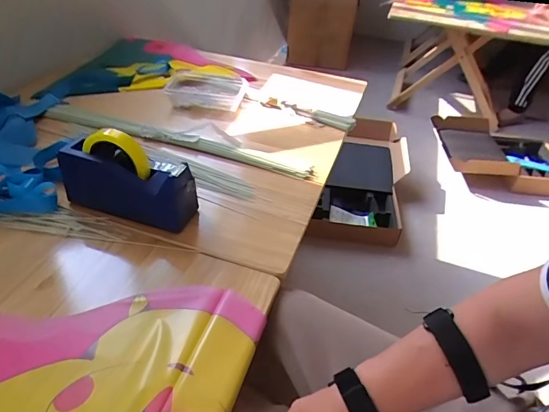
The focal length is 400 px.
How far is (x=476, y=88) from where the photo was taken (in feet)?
6.596

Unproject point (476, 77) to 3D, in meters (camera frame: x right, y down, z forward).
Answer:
(0.992, -0.630, 1.970)

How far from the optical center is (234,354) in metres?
0.474

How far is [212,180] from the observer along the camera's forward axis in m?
0.723

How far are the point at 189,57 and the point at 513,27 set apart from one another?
1.307 meters

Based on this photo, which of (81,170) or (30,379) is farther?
(81,170)

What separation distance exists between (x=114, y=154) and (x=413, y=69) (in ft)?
6.823

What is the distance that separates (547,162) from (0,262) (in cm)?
187.3

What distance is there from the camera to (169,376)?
442 millimetres

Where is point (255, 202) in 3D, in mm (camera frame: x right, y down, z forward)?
(-33, -6, 689)

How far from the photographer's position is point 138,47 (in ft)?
3.701

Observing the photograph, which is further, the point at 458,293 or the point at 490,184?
the point at 490,184

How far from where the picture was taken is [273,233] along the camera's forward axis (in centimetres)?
62.2

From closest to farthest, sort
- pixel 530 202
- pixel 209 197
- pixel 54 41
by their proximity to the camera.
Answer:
pixel 209 197
pixel 54 41
pixel 530 202

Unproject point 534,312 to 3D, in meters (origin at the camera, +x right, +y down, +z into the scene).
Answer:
(0.206, 0.084, 0.317)

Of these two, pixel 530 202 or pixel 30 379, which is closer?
pixel 30 379

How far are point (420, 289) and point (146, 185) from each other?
1090 mm

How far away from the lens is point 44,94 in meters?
0.905

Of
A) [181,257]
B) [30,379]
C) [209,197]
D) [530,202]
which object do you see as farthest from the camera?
[530,202]

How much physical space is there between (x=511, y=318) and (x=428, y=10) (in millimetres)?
1691

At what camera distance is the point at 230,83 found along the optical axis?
3.313ft

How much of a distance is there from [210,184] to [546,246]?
143.2cm

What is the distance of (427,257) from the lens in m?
1.337
